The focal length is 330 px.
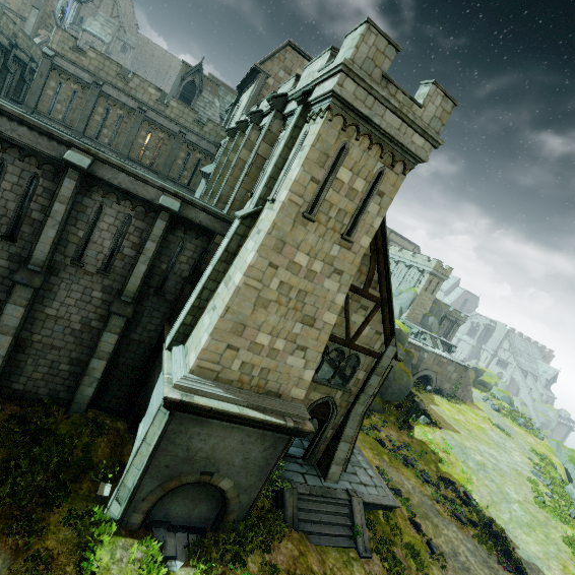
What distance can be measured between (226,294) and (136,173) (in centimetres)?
578

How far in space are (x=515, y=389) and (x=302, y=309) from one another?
92019mm

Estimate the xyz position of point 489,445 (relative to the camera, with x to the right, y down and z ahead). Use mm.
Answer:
(20262, 15787, 34371)

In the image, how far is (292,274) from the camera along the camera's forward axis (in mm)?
10488

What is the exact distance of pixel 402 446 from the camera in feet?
88.2

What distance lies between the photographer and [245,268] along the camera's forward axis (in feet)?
32.5

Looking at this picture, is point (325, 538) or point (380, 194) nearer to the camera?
point (380, 194)

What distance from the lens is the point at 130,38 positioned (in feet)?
212

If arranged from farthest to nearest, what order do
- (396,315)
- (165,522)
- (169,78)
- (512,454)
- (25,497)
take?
(169,78) → (396,315) → (512,454) → (165,522) → (25,497)

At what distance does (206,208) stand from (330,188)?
17.4 ft

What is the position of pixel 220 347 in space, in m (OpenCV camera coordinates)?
(-2.10, 1.86, 10.21)

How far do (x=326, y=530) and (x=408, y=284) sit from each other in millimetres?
47107

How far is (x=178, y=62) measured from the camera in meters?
69.7

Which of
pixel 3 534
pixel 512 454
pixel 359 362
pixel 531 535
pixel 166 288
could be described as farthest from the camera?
pixel 512 454

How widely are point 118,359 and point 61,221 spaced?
598 centimetres

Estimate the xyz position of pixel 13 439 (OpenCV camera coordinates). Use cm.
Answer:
(-930, 512, 1093)

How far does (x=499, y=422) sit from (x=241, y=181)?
51208 millimetres

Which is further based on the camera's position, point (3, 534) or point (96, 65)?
point (96, 65)

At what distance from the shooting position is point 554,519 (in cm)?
2574

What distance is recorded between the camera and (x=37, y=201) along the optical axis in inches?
436

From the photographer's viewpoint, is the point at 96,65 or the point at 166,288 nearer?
the point at 166,288

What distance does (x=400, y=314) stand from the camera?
178ft

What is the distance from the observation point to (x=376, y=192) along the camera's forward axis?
10664 mm
